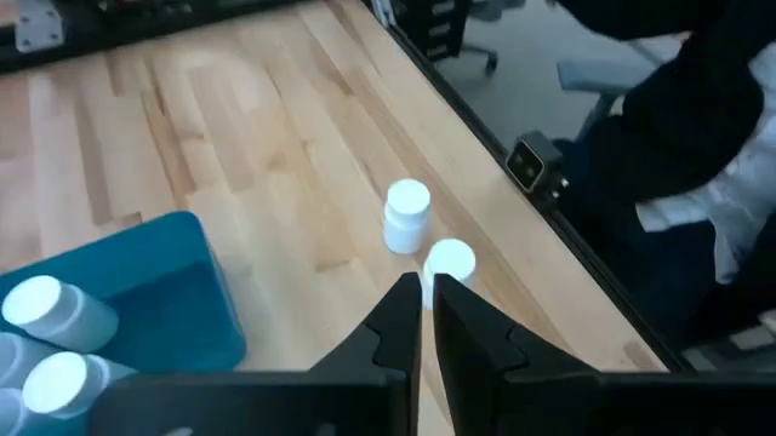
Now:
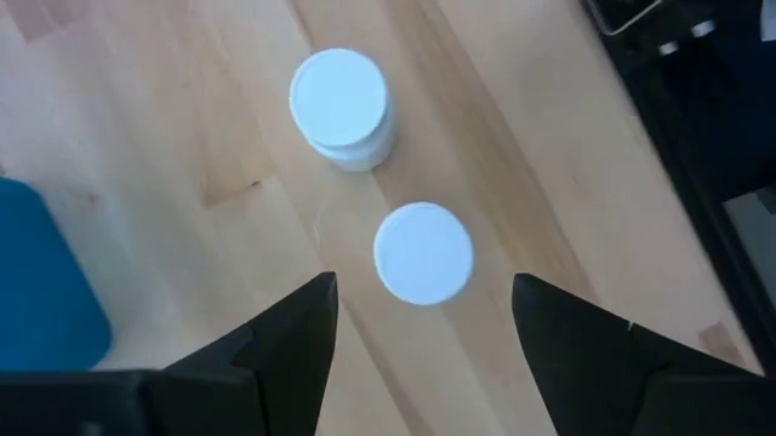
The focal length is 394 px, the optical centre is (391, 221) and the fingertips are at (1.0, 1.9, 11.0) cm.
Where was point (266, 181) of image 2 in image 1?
[352, 260]
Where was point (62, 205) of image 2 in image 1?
[229, 272]
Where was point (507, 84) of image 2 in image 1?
[484, 217]
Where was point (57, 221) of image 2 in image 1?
[225, 281]
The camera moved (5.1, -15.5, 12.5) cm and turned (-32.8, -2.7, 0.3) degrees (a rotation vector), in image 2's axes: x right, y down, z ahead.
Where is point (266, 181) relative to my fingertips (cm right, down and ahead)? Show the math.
Match in image 1: (352, 260)
Lens distortion: small
With the camera's turn undone = (352, 260) rotated by (32.8, 2.7, -0.3) degrees = (367, 19)
Parallax in y = 19 - 181 = -162 px
Pixels from centre = 19 - 221 = -202 px
Depth = (focal length * move down - pixels from centre * move ahead) / parallax = (394 * (-15.5) - (-202) * 12.5) / (-162) = (-6107 - (-2525)) / (-162) = -3582 / (-162) = 22.1 cm
Right of the camera = (x - centre x) * depth / focal length = (266 - 391) * 22.1 / 394 = -7.0 cm
Down from the camera = (y - centre y) * depth / focal length = (181 - 221) * 22.1 / 394 = -2.2 cm
Offset = (right, down, depth) - fingertips = (-7.0, -2.2, 22.1) - (1.0, 1.9, 11.0) = (-8.0, -4.1, 11.1) cm
Between the fingers? no
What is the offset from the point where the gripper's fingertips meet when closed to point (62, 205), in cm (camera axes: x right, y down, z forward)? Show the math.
Match in image 1: (229, 272)
Lens distortion: small
With the camera's turn undone = (229, 272) rotated by (32.8, 2.7, -0.3) degrees = (236, 36)
Parallax in x = 236 - 62 = 174 px
Pixels from centre = 236 - 391 = -155 px
Depth = (focal length * move right - pixels from centre * move ahead) / parallax = (394 * 5.1 - (-155) * 12.5) / 174 = (2009.4 - (-1937.5)) / 174 = 3946.9 / 174 = 22.7 cm
Right of the camera: about -19.2 cm
Down from the camera: about -1.0 cm
Offset = (right, down, depth) - fingertips = (-19.2, -1.0, 22.7) - (1.0, 1.9, 11.0) = (-20.2, -2.9, 11.7) cm
Between the fingers? no
